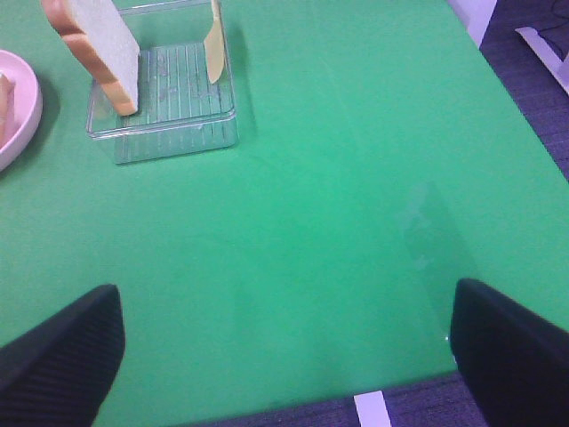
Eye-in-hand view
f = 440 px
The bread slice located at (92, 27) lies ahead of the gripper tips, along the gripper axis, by 32.5 centimeters.
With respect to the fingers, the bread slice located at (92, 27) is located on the left.
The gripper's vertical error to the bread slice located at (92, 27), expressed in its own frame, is 7.2 centimeters up.
